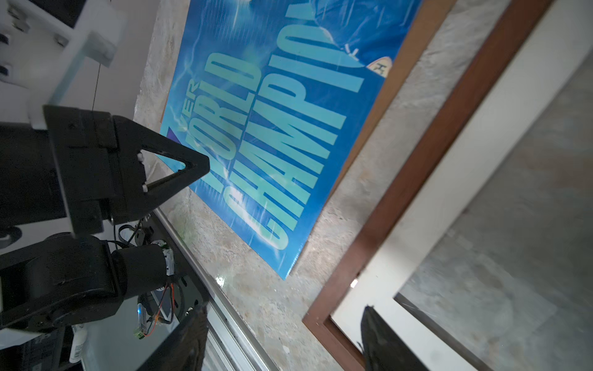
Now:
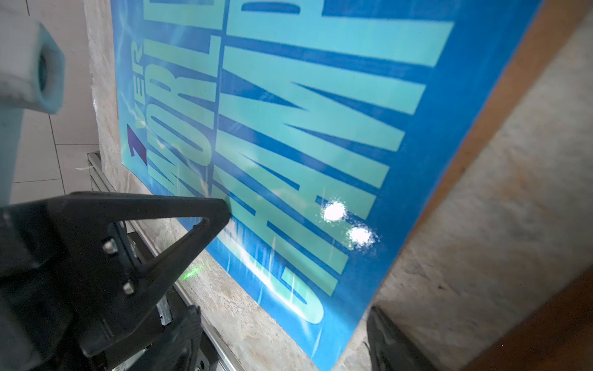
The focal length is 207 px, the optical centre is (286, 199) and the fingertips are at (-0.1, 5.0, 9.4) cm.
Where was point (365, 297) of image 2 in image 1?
[309, 227]
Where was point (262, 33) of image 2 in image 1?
[276, 99]
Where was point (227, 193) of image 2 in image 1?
[241, 176]
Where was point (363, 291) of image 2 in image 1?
[308, 224]
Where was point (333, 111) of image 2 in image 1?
[303, 139]
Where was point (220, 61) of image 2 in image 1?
[251, 105]
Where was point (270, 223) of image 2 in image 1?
[265, 193]
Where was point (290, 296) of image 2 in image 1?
[270, 236]
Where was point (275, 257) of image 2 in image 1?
[265, 213]
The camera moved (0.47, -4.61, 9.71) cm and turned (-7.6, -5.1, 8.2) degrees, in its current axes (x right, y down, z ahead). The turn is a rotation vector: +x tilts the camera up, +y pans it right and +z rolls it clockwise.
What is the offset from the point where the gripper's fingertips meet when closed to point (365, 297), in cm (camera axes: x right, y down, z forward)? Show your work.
In image 1: (309, 227)
Lens distortion: small
With the camera's turn undone = (309, 227) rotated by (7.6, 5.1, -8.2) degrees = (329, 195)
Parallax in y = 195 − 297 = -102 px
Pixels from centre = 195 − 199 = -4 px
Depth = (focal length × move down − pixels from centre × move ahead) ÷ parallax = (207 × (-4.61) − (-4) × 9.71) ÷ (-102) = (-954.27 − (-38.84)) ÷ (-102) = -915.43 ÷ (-102) = 9.0 cm
Right of the camera ≈ 3.4 cm
Down from the camera ≈ 4.0 cm
Offset = (right, down, depth) − fingertips = (3.4, 4.0, 9.0) − (-0.1, 5.0, 9.4) = (3.5, -1.0, -0.4) cm
Between the fingers? maybe
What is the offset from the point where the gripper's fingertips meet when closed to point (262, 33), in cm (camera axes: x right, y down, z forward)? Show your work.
In image 1: (276, 99)
Lens distortion: small, but non-square pixels can throw off triangulation
Depth by eye ≈ 10.1 cm
Right of the camera ≈ -1.2 cm
Down from the camera ≈ -7.6 cm
Offset = (right, down, depth) − fingertips = (-1.2, -7.6, 10.1) − (-0.1, 5.0, 9.4) = (-1.1, -12.6, 0.7) cm
Between the fingers? no
